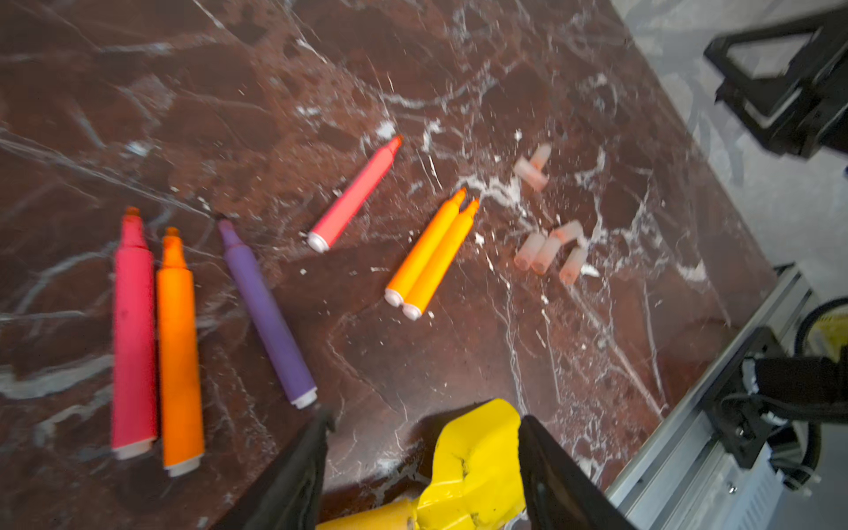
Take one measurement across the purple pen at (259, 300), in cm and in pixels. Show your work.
Real size ≈ 11.9 cm
Opposite edges: (221, 219), (308, 405)
Apparent size = √((308 − 221)² + (405 − 219)²) = 205 px
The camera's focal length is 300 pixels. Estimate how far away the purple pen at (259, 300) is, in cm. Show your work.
Depth = focal length × real size ÷ apparent size = 300 × 11.9 ÷ 205 = 17.4 cm
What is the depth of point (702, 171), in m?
0.488
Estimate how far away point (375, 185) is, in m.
0.238
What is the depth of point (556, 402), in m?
0.249
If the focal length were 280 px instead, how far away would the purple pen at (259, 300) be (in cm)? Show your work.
Depth = focal length × real size ÷ apparent size = 280 × 11.9 ÷ 205 = 16.3 cm
